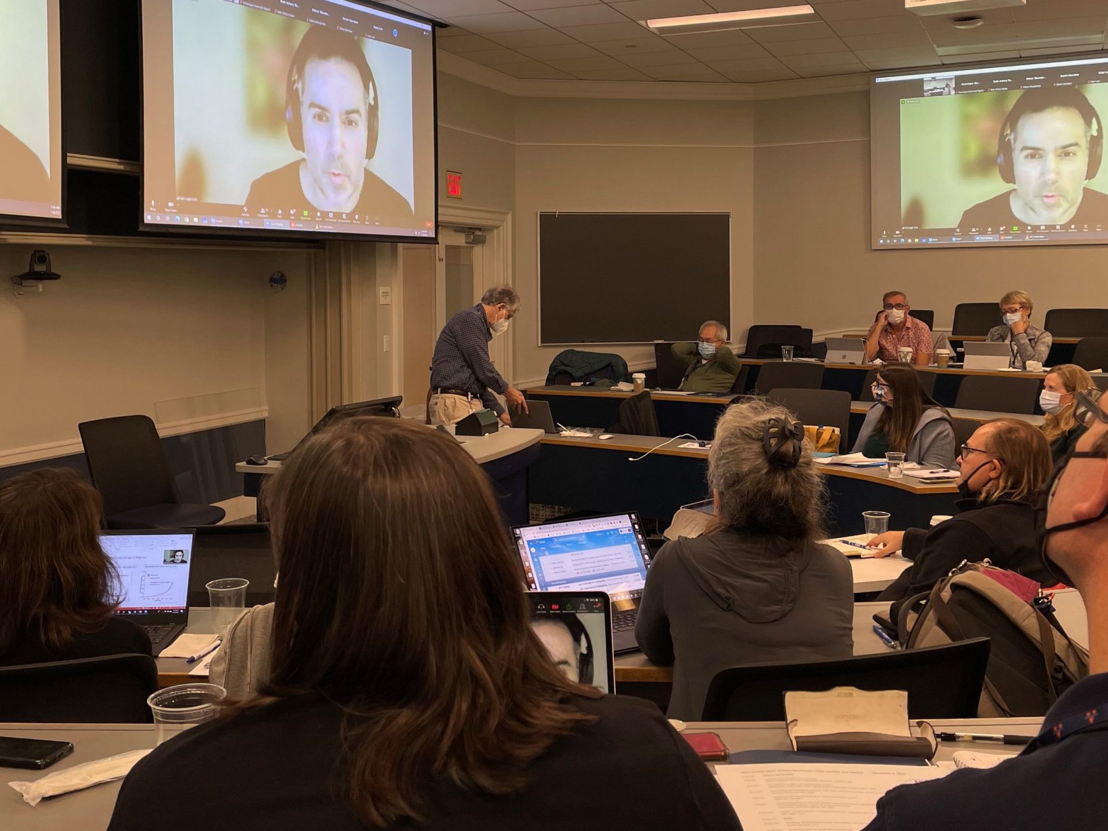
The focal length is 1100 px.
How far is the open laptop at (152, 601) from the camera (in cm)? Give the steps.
Edge pixels: (155, 532), (155, 657)
Actual span ~ 32.1 cm
Span in pixels = 657 - 532 = 125 px
Distance = focal length * actual span / span in pixels = 1100 * 32.1 / 125 = 282.5 cm
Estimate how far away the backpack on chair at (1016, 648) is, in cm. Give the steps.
Edge pixels: (938, 579), (1053, 703)
Actual span ~ 30.9 cm
Span in pixels = sqrt((1053 - 938)**2 + (703 - 579)**2) = 169 px
Distance = focal length * actual span / span in pixels = 1100 * 30.9 / 169 = 201.1 cm
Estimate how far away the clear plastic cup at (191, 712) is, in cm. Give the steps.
Edge pixels: (154, 724), (225, 689)
Actual span ~ 11.7 cm
Span in pixels = sqrt((225 - 154)**2 + (724 - 689)**2) = 79 px
Distance = focal length * actual span / span in pixels = 1100 * 11.7 / 79 = 162.9 cm
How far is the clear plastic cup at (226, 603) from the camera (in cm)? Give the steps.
Edge pixels: (221, 578), (221, 635)
Actual span ~ 13.9 cm
Span in pixels = 635 - 578 = 57 px
Distance = focal length * actual span / span in pixels = 1100 * 13.9 / 57 = 268.2 cm
